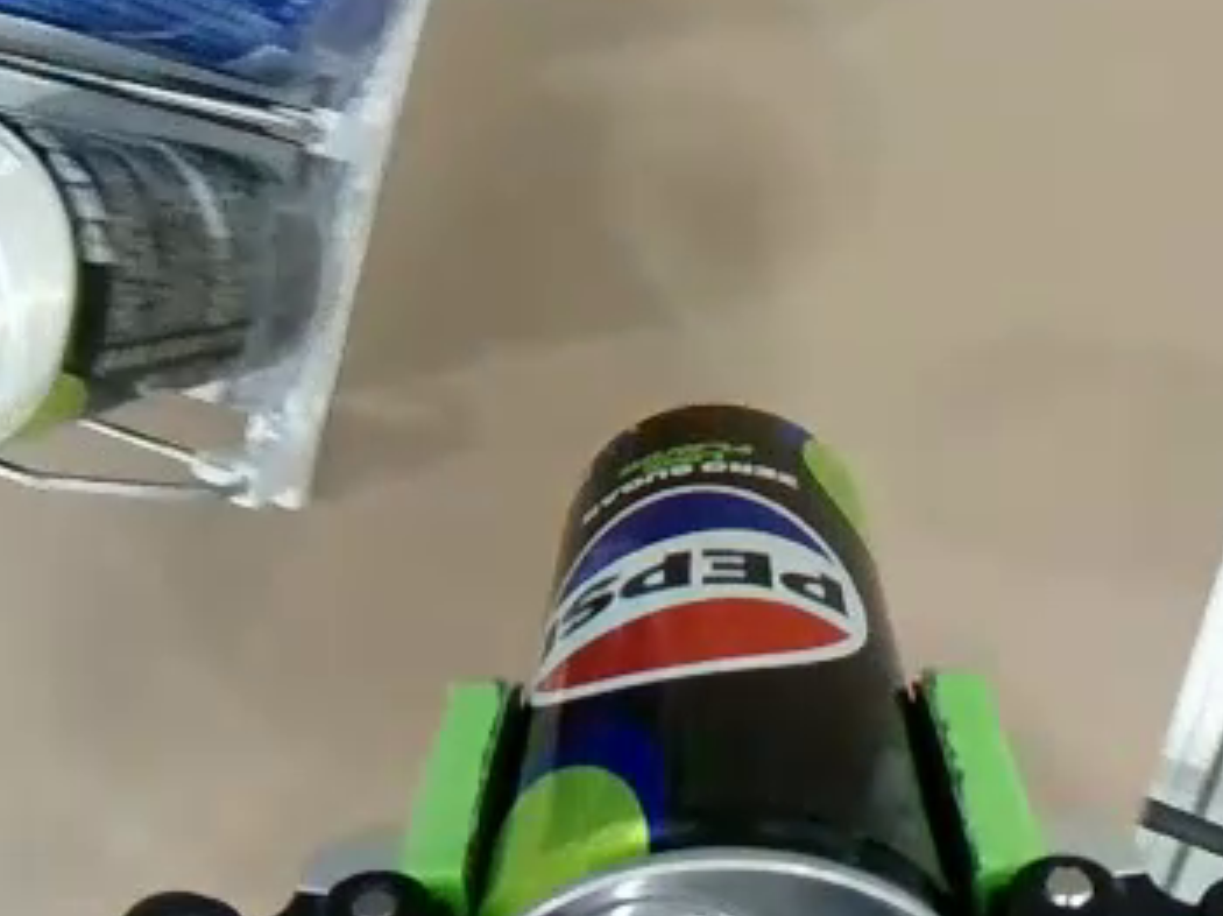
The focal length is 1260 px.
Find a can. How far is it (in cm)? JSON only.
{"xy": [714, 900], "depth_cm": 10.3}
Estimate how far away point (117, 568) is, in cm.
29.8
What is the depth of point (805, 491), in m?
0.168
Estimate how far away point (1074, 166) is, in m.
0.283
